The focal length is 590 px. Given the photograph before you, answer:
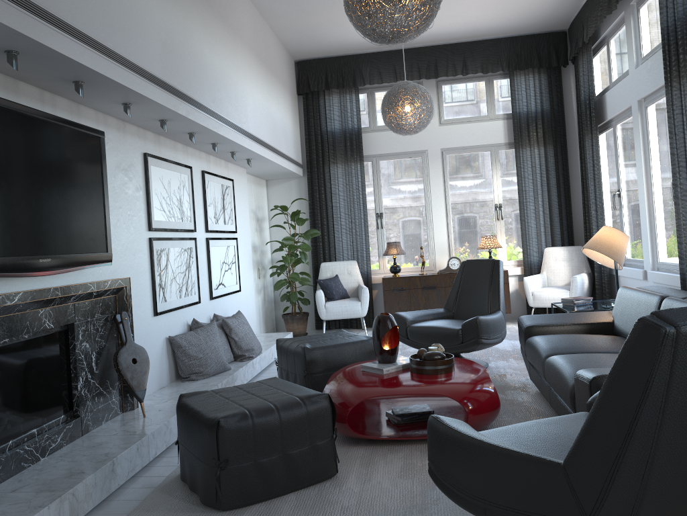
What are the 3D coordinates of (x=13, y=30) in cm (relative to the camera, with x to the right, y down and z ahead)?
(-121, -74, 217)

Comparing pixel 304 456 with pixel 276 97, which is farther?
pixel 276 97

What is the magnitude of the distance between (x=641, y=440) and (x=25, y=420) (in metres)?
2.49

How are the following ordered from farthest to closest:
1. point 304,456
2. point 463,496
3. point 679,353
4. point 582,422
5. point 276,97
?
point 276,97
point 304,456
point 582,422
point 463,496
point 679,353

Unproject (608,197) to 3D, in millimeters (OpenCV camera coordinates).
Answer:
(2826, -386, 6332)

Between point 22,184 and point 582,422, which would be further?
point 22,184

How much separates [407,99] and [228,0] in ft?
5.86

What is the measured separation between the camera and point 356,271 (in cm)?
703

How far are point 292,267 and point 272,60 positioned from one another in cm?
236

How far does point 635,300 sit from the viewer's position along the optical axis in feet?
11.7

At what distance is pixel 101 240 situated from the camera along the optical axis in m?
3.14

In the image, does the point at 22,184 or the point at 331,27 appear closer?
the point at 22,184

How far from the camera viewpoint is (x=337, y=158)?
7184mm

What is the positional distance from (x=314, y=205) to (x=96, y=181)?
4238 millimetres

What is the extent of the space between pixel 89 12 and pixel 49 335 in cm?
152

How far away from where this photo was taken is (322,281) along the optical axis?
6705mm

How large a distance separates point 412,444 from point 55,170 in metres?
2.17

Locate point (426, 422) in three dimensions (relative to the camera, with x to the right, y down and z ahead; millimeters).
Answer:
(456, 1037, 3268)

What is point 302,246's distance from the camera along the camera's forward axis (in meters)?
6.64

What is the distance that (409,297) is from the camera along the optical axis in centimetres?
671

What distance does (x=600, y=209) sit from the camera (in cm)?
608

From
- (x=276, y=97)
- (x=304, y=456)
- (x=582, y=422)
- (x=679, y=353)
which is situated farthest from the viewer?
(x=276, y=97)

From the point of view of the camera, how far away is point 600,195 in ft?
19.9
